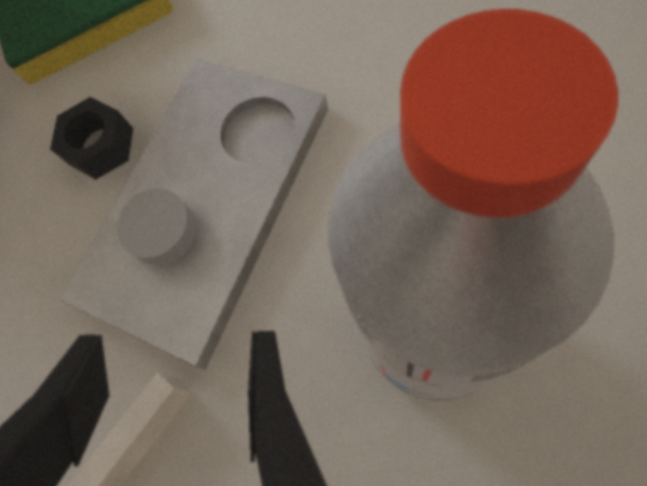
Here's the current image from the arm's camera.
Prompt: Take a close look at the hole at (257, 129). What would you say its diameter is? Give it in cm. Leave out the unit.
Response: 4.1

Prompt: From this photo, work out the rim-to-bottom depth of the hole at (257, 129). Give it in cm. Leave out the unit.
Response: 0.7

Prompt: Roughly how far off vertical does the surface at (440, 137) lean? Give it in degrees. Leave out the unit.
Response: 90

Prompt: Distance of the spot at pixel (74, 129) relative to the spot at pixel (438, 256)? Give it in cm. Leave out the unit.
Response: 27.1

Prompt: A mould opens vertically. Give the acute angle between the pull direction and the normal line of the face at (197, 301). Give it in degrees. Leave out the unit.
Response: 0

